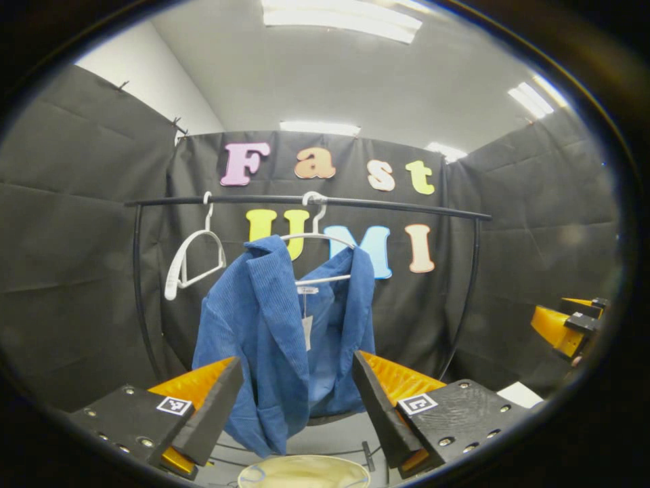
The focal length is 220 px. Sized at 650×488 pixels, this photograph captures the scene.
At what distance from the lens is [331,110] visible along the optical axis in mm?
2433

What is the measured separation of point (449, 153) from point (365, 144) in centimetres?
56.0

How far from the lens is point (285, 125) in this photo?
8.923 ft

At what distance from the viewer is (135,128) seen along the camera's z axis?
0.686m

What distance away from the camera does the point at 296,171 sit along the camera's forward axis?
1.180 meters

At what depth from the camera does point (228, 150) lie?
3.766 feet

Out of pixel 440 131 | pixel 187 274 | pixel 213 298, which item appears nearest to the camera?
pixel 213 298

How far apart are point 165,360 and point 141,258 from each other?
65.4 centimetres

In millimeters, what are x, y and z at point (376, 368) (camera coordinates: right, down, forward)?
(39, 97, 125)

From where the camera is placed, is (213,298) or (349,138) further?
(349,138)

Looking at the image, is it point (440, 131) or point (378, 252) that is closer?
point (378, 252)

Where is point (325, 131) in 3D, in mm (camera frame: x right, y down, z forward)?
(26, -839, 1253)

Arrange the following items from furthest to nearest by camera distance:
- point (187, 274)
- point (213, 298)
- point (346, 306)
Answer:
point (187, 274), point (346, 306), point (213, 298)

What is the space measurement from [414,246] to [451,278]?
317 millimetres

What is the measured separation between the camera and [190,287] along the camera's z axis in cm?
93.6

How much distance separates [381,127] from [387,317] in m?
2.811

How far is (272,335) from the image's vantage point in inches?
11.65

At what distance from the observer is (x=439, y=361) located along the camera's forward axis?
3.535 feet

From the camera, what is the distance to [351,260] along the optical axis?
0.506 metres

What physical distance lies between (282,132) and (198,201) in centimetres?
107.7

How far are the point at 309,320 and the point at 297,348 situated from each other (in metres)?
0.111

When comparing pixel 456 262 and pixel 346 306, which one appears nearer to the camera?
pixel 346 306

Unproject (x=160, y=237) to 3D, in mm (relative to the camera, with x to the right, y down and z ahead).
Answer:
(-910, -45, 952)
